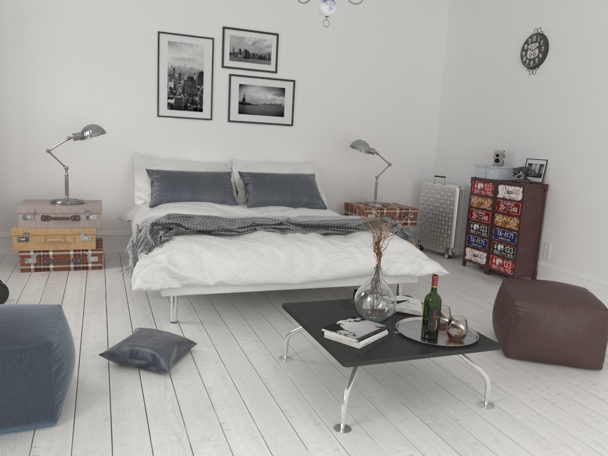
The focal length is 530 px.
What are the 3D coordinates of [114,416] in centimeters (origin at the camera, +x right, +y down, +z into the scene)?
(-81, 80, 225)

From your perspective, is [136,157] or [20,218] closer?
[20,218]

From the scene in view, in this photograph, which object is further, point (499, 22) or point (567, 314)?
point (499, 22)

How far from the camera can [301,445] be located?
210cm

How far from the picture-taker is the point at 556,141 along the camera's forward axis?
15.6 ft

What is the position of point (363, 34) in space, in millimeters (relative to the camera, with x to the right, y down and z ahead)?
(658, -2151, 5860)

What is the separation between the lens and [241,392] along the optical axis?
2.52 m

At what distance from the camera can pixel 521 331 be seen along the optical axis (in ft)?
9.95

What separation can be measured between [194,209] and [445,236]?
2836 millimetres

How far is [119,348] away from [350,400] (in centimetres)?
120

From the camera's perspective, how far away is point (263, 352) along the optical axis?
300 cm

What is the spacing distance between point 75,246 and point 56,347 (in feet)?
8.44

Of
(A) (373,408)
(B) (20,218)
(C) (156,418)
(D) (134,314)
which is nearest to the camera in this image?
(C) (156,418)

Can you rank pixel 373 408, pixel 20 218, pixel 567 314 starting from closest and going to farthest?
1. pixel 373 408
2. pixel 567 314
3. pixel 20 218

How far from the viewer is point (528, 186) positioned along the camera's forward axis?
473 centimetres

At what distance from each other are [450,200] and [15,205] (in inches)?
173

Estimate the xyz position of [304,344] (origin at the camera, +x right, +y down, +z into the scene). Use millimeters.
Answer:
(5, 697, 3162)

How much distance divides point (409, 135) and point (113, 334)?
431 centimetres

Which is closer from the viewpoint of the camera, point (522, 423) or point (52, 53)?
point (522, 423)

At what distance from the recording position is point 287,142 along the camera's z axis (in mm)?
5757

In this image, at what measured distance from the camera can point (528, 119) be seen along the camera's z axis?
506 cm

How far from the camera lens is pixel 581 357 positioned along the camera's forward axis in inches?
117

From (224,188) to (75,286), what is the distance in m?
1.58
